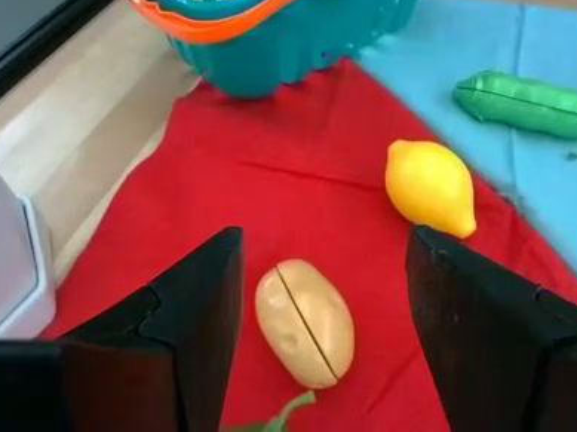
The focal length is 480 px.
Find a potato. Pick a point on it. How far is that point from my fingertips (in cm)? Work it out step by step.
Where the fingertips would meet: pixel (315, 254), depth ~ 11.0 cm
Potato: pixel (303, 321), depth ~ 19.7 cm
Ahead = object depth - fingertip depth = 19.7 - 11.0 = 8.7 cm
Right of the fingertips ~ 0.3 cm
Down from the fingertips ~ 4.3 cm
Distance = sqrt(ahead**2 + right**2 + down**2) = sqrt(8.7**2 + 0.3**2 + 4.3**2) = 9.7 cm
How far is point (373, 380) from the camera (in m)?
0.211
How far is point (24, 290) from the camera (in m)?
0.229
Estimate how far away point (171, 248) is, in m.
0.263
